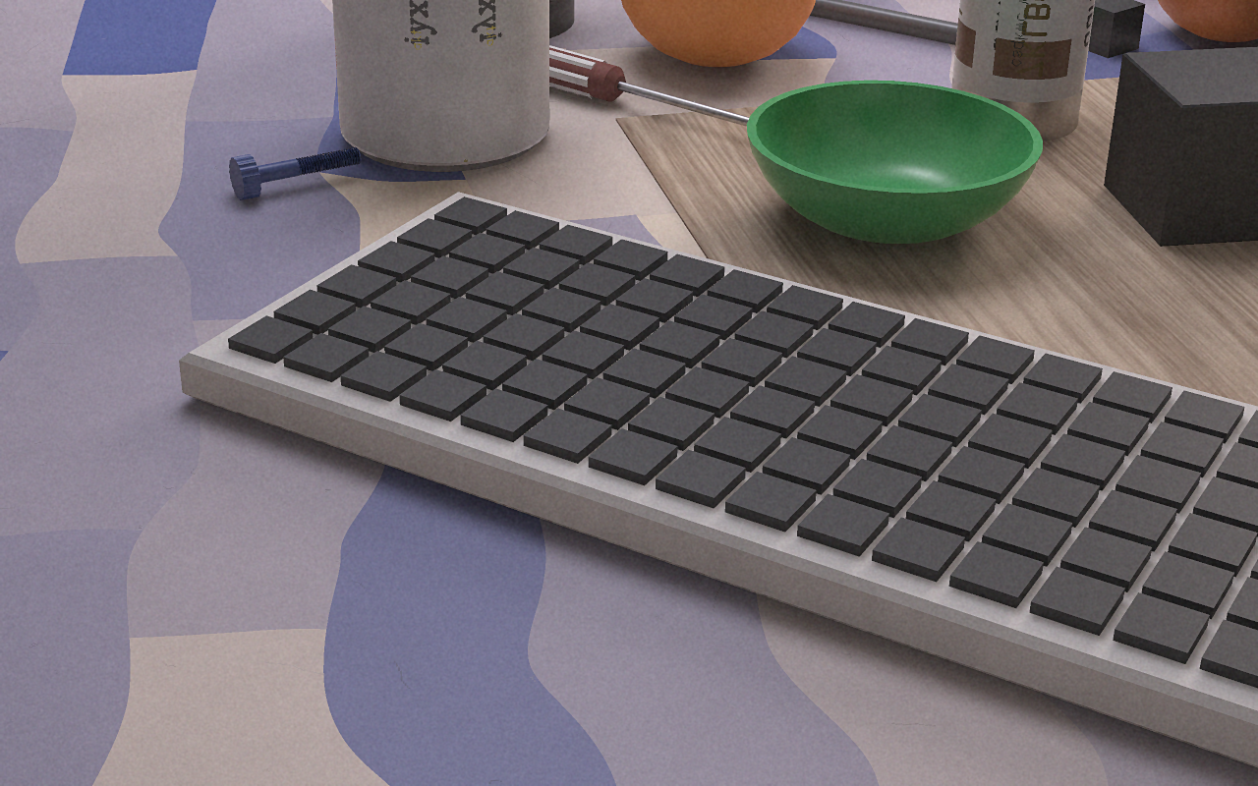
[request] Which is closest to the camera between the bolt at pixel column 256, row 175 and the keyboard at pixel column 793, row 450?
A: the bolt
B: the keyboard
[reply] B: the keyboard
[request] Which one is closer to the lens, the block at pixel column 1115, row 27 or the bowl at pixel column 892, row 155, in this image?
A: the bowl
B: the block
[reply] A: the bowl
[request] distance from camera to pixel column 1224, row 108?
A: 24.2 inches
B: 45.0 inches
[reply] A: 24.2 inches
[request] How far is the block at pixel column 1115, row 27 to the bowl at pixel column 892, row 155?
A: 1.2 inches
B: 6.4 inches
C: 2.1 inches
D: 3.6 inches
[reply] B: 6.4 inches
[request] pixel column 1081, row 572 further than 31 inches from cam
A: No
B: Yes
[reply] A: No
